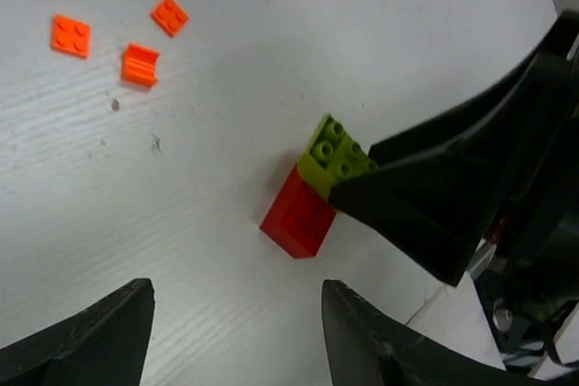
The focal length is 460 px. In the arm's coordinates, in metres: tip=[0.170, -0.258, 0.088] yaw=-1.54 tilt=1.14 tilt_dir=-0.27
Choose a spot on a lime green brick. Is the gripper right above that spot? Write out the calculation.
Lime green brick: at (334, 158)
Where the gripper would land: (150, 298)
Offset right in the picture ≈ 0.086 m
Offset up in the picture ≈ 0.075 m
Picture right, in the arm's axes = (cos(yaw), sin(yaw)) = (cos(-1.54), sin(-1.54)) = (0.031, -1.000)
Picture up, in the arm's axes = (-sin(yaw), cos(yaw)) = (1.000, 0.031)
Move = offset right × picture right + offset up × picture up = 0.086 × (0.031, -1.000) + 0.075 × (1.000, 0.031) = (0.078, -0.084) m
Goal = tip + move = (0.170, -0.258) + (0.078, -0.084) = (0.248, -0.342) m
Distance to move = √(0.078² + (-0.084)²) = 0.115 m
Lined up (within 0.02 m)? 0.115 ≥ 0.02, so no
